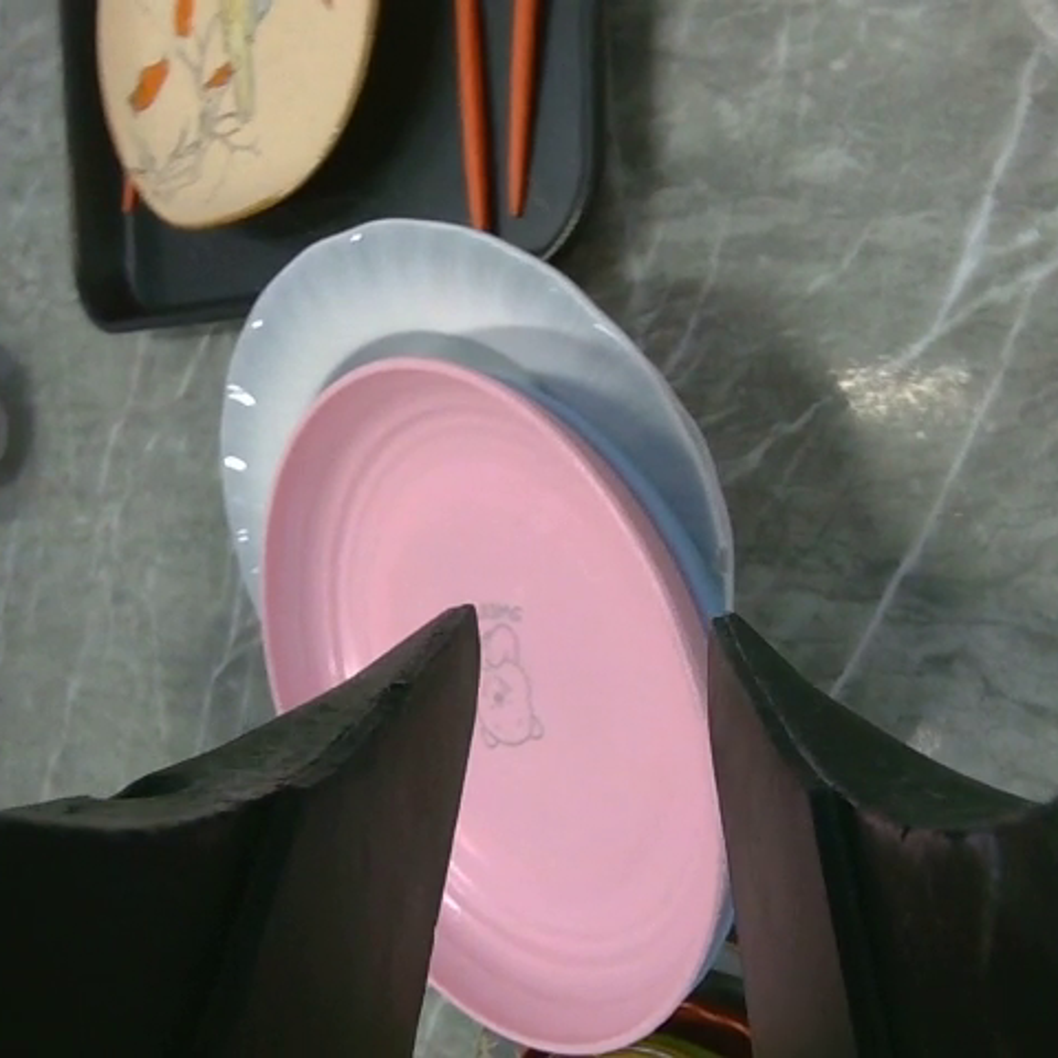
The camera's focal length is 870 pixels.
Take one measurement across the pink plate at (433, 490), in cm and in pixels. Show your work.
Real size ≈ 18.6 cm
Edge pixels: (337, 385), (681, 1000)
Apparent size = sqrt((681 - 337)^2 + (1000 - 385)^2) = 705 px
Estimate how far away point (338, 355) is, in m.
0.28
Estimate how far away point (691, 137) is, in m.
0.29
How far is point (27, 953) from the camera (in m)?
0.04
